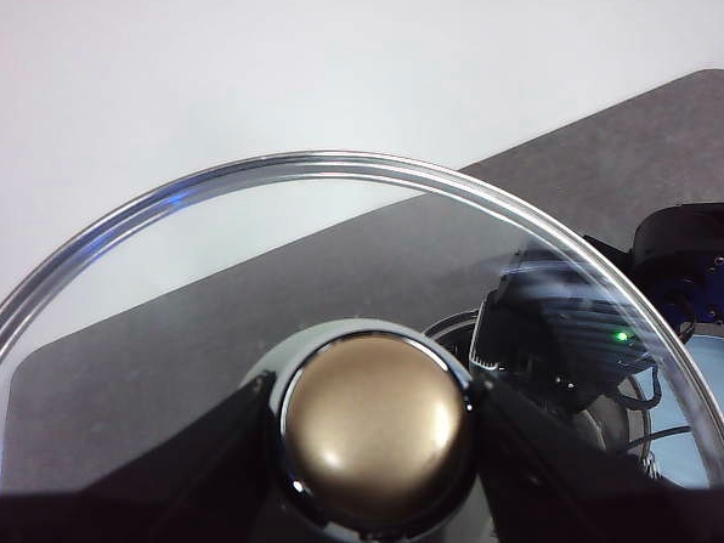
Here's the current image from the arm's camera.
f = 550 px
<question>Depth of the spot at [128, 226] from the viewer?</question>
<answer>17.7 cm</answer>
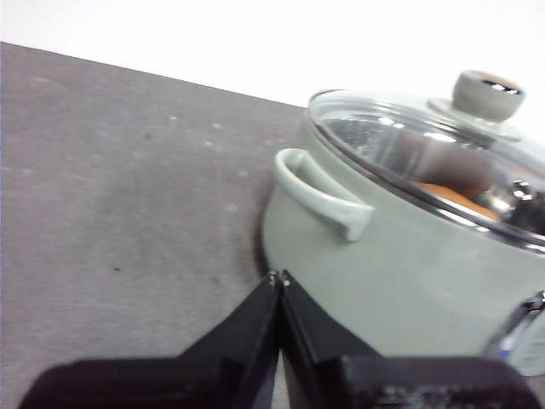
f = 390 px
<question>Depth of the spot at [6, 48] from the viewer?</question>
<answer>62.1 cm</answer>
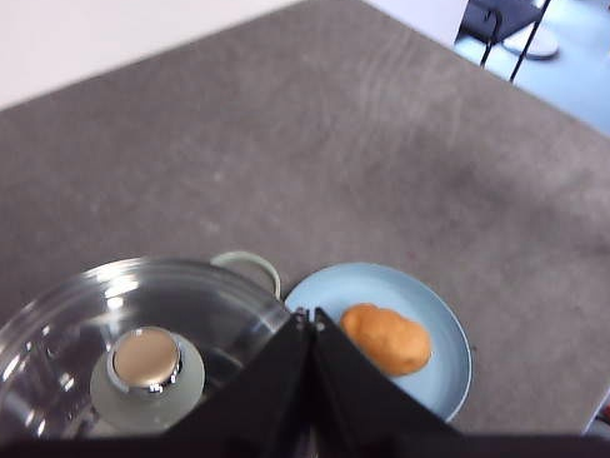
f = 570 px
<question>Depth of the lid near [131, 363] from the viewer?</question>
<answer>35.6 cm</answer>
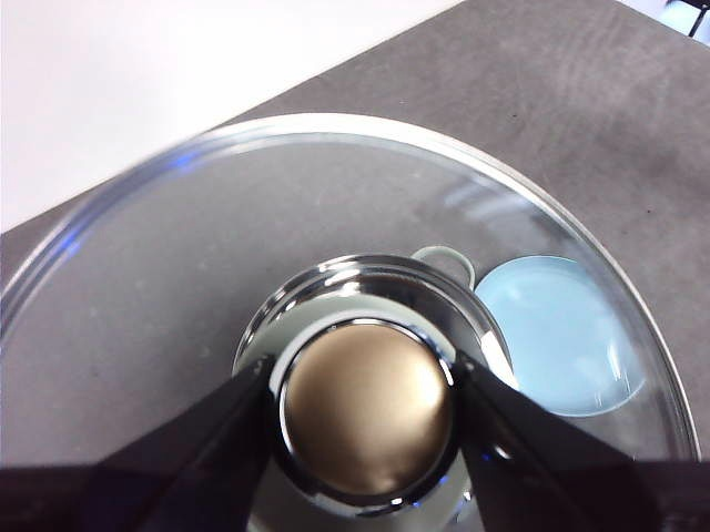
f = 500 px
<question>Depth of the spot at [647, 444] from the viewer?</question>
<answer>48.4 cm</answer>
